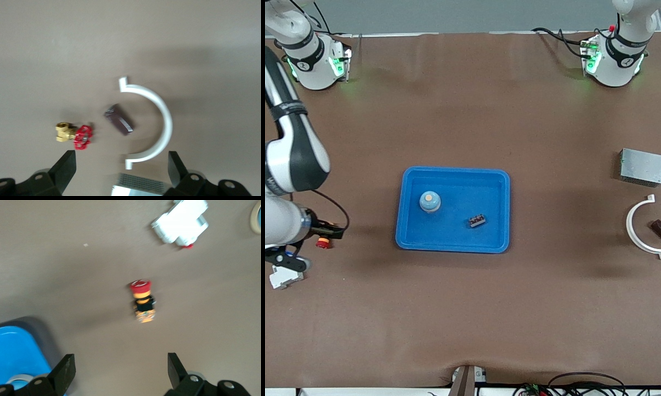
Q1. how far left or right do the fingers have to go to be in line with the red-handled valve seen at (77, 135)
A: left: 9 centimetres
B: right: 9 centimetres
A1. A

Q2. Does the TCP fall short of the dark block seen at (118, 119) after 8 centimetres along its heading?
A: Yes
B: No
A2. A

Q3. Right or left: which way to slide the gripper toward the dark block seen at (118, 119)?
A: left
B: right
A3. A

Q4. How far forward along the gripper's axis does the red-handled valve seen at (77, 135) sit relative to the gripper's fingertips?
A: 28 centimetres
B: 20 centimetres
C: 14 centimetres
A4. C

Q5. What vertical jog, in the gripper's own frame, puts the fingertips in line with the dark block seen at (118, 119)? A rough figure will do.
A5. Up: 1 centimetre

